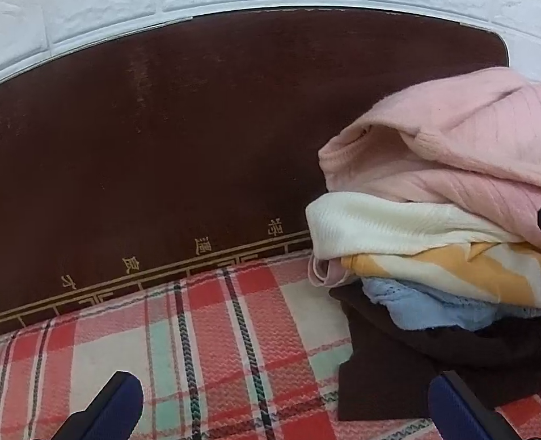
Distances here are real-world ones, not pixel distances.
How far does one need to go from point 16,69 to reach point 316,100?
266 mm

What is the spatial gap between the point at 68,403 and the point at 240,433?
144 millimetres

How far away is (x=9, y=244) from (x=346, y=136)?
0.33m

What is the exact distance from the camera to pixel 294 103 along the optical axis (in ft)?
0.96

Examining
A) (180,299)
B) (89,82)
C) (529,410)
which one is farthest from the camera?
(180,299)

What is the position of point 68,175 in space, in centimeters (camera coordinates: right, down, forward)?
(-17.3, -4.4, 26.5)

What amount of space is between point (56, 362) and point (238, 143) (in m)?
0.25

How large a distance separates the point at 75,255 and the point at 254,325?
18.5 cm

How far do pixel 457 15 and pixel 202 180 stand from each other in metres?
0.34

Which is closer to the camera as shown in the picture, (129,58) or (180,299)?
(129,58)

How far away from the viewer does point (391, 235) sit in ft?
0.68

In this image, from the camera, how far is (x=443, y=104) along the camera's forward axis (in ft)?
0.82

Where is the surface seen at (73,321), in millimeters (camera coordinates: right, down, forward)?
(-195, 92, 295)

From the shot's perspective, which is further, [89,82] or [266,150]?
[266,150]

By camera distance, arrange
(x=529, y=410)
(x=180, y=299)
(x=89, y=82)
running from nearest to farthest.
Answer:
(x=529, y=410)
(x=89, y=82)
(x=180, y=299)

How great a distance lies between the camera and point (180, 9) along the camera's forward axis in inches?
9.94

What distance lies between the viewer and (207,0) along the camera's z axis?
0.838 feet

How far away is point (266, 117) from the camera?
291mm

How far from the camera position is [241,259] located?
34.5 centimetres

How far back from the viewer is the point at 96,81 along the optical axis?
0.24 m

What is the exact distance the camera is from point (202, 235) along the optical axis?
326 millimetres

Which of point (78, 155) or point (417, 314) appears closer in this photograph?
point (417, 314)

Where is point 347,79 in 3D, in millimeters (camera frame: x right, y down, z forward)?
(67, -127, 292)
